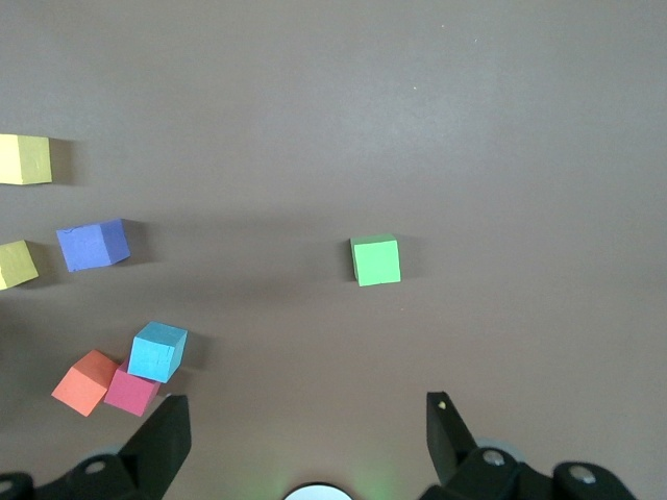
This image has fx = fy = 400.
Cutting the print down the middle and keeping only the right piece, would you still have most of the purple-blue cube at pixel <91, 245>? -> No.
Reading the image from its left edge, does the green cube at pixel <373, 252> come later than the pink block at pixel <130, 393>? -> Yes.
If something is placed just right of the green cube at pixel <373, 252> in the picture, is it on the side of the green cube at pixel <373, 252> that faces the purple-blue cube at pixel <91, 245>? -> No.
